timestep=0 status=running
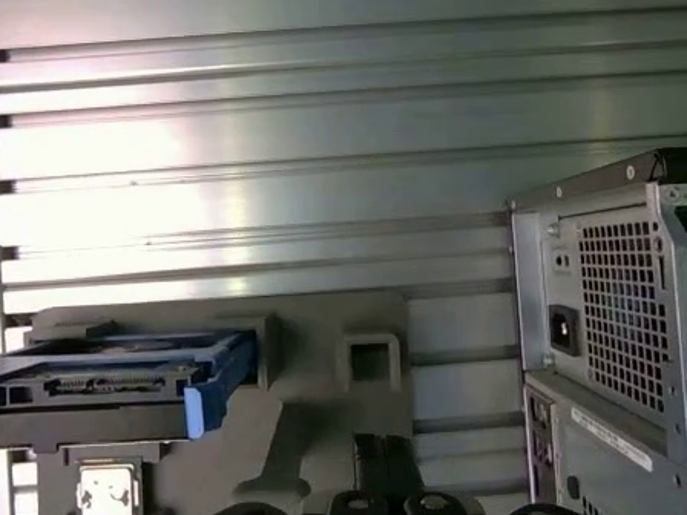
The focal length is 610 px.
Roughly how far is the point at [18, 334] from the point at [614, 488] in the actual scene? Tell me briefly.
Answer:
Close to 32.5 cm.
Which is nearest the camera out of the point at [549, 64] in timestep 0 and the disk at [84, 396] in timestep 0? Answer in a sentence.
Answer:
The disk at [84, 396] in timestep 0 is the nearer one.
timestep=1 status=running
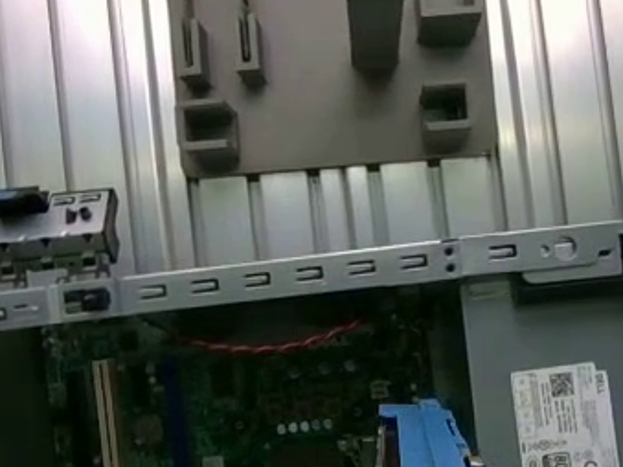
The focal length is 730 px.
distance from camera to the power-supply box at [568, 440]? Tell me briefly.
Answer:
About 30.4 cm from the camera.
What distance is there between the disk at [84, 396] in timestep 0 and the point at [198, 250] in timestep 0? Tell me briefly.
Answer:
Just about 16.4 cm.
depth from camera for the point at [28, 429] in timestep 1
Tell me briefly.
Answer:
43.6 cm or so.
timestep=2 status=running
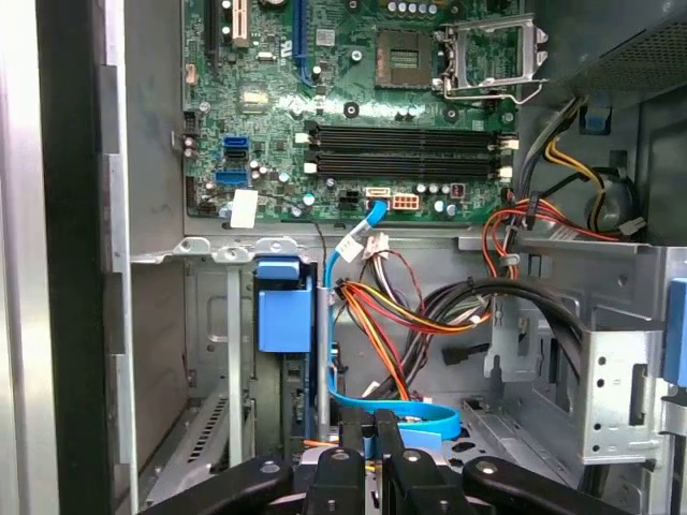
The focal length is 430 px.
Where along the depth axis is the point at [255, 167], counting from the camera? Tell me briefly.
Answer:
Close to 30.2 cm.
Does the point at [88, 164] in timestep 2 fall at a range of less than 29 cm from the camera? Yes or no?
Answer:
Yes
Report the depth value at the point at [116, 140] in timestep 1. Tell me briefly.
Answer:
Depth: 50.4 cm.
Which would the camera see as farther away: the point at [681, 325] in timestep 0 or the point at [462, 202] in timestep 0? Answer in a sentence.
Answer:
That would be the point at [462, 202] in timestep 0.
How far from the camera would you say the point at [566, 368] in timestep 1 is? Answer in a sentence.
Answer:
The depth is 30.6 cm.
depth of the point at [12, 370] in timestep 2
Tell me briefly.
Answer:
32.5 cm or so.
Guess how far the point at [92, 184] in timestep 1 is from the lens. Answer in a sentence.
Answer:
It's roughly 50.3 cm from the lens.
